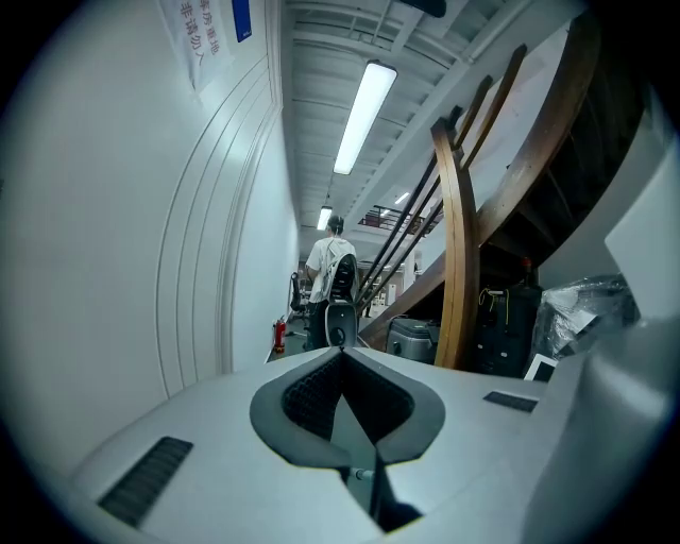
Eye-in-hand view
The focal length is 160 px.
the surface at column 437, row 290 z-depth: 139 cm
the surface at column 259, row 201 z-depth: 115 cm
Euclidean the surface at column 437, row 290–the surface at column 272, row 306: 199 cm
